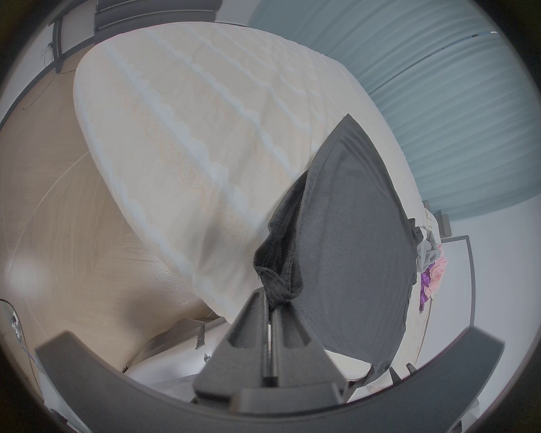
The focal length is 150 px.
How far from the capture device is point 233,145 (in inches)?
5.32

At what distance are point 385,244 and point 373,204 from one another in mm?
89

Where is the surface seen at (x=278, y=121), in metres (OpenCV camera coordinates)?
(0.012, -0.126, 0.174)

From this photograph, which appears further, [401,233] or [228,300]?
[401,233]

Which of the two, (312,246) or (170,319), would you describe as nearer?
(312,246)

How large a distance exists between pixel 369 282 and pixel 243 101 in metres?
0.326

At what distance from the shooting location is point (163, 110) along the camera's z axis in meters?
0.104

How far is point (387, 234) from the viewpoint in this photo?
27.3cm

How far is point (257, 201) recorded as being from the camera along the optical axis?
13.8cm

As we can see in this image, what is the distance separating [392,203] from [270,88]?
0.401 m

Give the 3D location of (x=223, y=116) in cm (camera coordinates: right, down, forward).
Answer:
(-5.0, -10.7, 13.4)

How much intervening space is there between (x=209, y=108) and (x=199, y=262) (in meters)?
0.155

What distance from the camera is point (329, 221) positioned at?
17.4 centimetres

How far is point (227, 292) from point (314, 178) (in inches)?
6.15

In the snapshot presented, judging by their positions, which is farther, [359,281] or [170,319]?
[170,319]

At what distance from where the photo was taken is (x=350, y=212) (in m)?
0.207

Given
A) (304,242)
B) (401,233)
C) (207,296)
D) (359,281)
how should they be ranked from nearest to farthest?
1. (207,296)
2. (304,242)
3. (359,281)
4. (401,233)

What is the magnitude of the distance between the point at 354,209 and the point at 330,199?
0.065 meters

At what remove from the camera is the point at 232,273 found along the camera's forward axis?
0.117 m

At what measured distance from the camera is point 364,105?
528 mm

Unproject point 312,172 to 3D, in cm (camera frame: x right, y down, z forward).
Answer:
(5.3, -5.5, 17.5)

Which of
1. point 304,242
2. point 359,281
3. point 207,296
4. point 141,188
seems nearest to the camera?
point 141,188

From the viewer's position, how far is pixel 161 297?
383mm
